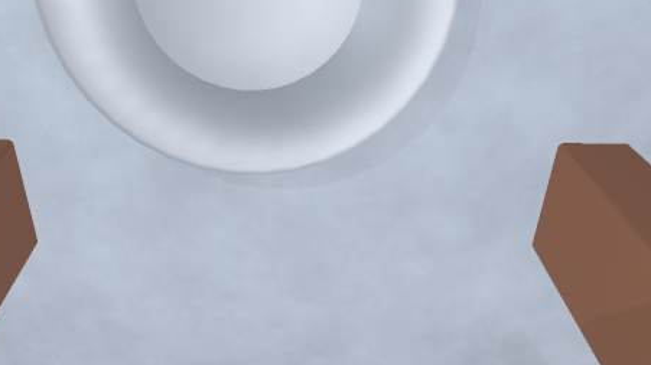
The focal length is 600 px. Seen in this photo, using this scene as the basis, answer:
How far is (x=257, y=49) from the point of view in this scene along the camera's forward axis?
26.2cm

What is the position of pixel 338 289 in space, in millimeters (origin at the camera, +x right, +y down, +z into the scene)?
(7, 60, 341)

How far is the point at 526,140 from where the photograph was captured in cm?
29.7

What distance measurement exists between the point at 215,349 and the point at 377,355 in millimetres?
98

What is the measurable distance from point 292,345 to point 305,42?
0.621ft

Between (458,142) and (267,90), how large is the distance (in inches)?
3.81

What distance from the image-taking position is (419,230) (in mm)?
322

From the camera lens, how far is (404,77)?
0.856ft

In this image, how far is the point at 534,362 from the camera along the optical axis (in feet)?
1.237

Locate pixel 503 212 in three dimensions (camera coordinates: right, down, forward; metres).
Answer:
(0.092, 0.015, 0.319)

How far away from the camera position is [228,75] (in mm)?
268

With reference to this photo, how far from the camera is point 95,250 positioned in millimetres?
321

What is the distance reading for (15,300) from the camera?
1.106 feet
